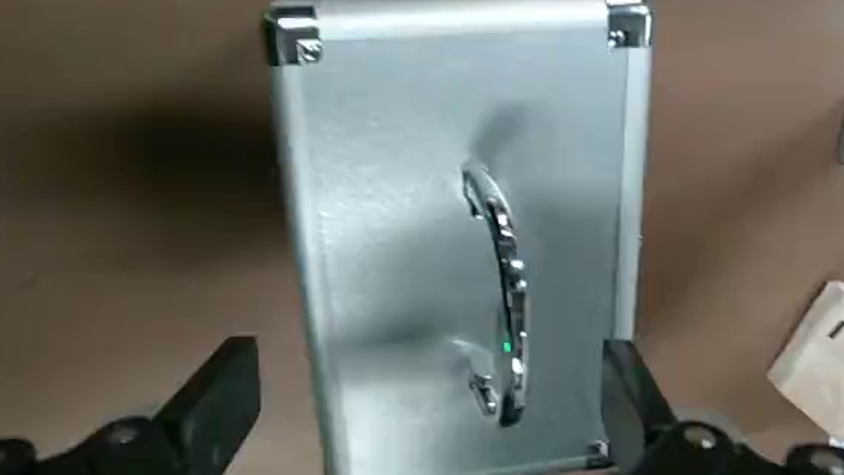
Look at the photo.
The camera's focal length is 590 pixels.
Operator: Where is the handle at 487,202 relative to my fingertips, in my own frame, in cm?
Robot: 1.6 to the right; 2.4 up; 7.5 forward
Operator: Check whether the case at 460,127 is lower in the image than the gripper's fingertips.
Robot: no
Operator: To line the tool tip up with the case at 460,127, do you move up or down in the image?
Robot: up
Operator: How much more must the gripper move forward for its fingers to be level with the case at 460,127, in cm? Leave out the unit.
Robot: 8.8
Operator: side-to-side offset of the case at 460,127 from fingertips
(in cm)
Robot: 0.5 to the right
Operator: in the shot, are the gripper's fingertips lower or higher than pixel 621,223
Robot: lower
